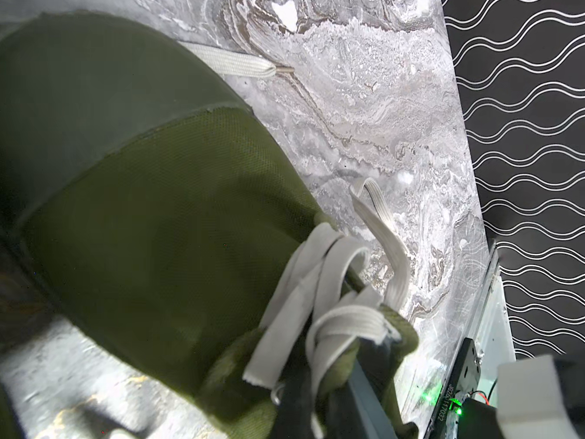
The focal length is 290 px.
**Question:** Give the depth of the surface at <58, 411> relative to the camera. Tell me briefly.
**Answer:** Depth: 116 millimetres.

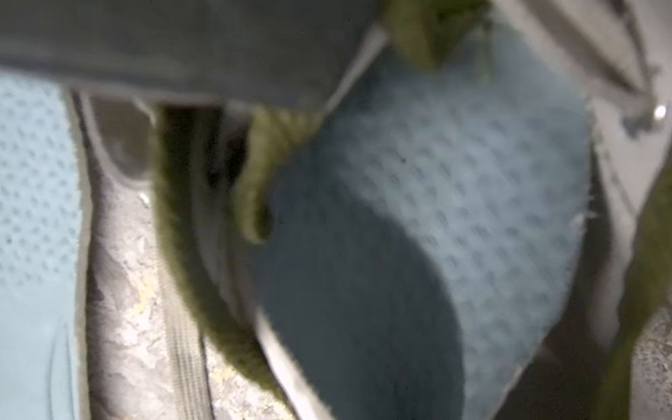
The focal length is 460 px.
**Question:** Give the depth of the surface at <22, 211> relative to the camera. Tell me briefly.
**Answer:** Depth: 182 millimetres.

